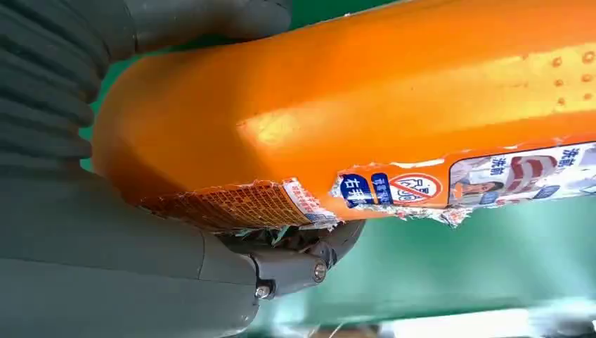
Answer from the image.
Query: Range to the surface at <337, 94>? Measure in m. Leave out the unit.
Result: 0.084
